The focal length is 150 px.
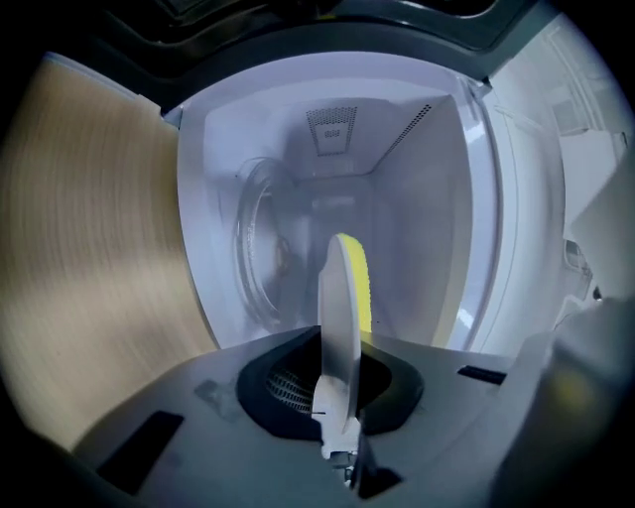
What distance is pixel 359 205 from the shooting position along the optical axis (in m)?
0.296

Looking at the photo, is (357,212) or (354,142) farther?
(357,212)

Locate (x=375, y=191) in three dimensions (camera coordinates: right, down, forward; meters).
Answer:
(0.112, -0.121, 0.274)

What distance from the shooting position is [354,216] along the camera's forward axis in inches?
11.95

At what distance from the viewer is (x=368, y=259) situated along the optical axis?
319 millimetres

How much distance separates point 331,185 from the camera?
29.2 cm

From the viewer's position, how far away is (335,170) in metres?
0.259

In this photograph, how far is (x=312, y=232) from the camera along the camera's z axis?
1.051 feet

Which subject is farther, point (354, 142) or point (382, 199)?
point (382, 199)

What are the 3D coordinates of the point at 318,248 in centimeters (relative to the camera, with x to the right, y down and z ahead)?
(0.0, -1.0, 32.8)

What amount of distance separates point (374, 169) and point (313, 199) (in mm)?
136

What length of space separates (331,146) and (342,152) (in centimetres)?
2.5

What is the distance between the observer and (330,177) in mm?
280

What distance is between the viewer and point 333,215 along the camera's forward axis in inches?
12.17

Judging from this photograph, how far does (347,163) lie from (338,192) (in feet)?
0.224

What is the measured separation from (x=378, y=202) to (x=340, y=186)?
0.276 ft

